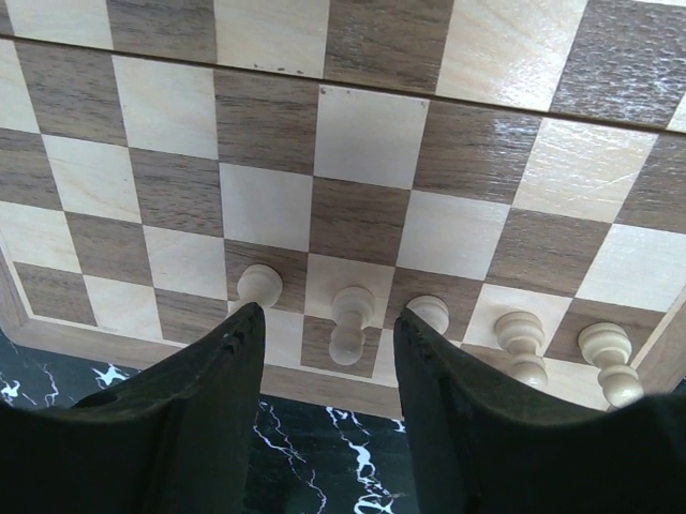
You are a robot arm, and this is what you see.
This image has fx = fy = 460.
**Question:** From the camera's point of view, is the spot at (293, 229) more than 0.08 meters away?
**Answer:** yes

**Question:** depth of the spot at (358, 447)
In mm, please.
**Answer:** approx. 267 millimeters

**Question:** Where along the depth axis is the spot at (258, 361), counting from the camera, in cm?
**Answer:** approx. 13.4 centimeters

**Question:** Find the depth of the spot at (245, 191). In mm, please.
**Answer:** approx. 151 millimeters

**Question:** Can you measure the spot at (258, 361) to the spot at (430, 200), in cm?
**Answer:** approx. 7.1 centimeters

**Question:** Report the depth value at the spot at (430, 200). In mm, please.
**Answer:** approx. 144 millimeters

